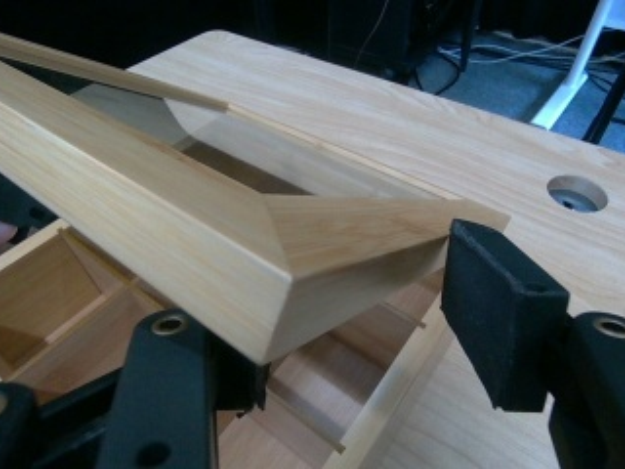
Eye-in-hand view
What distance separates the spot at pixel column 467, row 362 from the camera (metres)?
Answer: Somewhere near 0.268m.
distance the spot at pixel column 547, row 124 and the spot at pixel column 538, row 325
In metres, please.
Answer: I'd say 1.563m.
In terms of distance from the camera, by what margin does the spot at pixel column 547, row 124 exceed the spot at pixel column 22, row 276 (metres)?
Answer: 1.137m behind.
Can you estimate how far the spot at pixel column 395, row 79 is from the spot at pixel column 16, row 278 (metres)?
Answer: It comes to 1.604m.
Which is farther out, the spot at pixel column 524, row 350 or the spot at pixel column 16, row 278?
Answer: The spot at pixel column 16, row 278, by depth.
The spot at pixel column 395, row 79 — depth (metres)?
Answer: It's 1.640m away.
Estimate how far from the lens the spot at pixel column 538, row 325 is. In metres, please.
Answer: About 0.071m from the camera.
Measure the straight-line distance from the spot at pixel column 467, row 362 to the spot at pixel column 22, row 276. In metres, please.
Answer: The distance is about 0.276m.
